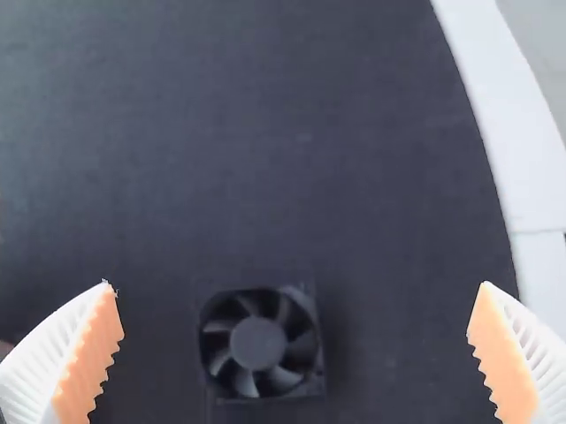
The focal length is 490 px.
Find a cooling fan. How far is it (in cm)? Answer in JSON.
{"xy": [258, 343], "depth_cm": 35.9}
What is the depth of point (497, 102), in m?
0.533
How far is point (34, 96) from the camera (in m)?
0.500
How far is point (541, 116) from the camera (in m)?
0.532
